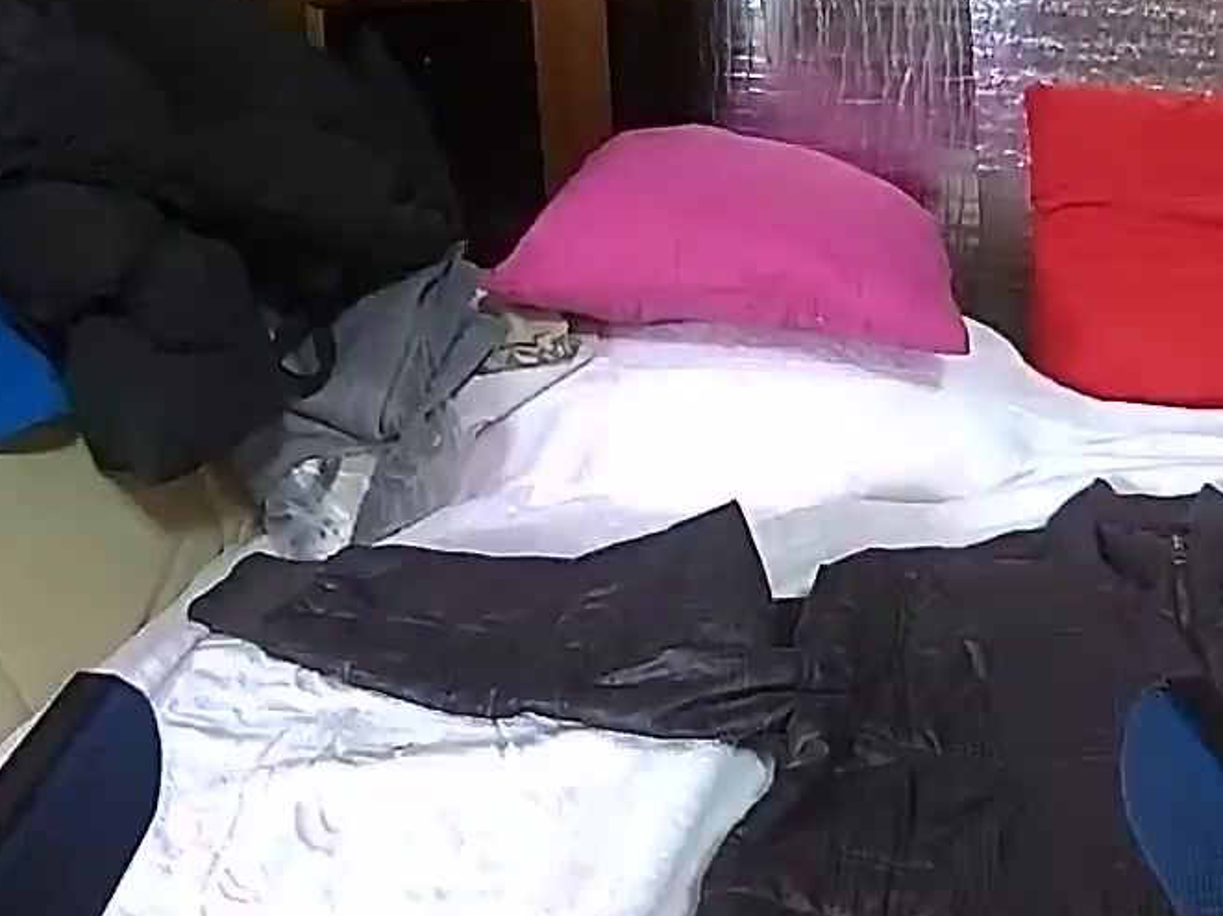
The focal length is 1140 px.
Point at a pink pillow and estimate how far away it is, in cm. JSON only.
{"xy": [733, 239], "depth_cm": 92.5}
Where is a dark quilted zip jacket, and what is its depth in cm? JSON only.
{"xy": [1029, 861], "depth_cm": 46.9}
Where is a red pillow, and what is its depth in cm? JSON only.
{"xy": [1203, 239], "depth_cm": 108.1}
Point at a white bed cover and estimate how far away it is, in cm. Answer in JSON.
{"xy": [378, 915], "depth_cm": 49.3}
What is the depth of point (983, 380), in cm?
94.5
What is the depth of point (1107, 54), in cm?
118.8
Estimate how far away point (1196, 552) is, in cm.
69.8
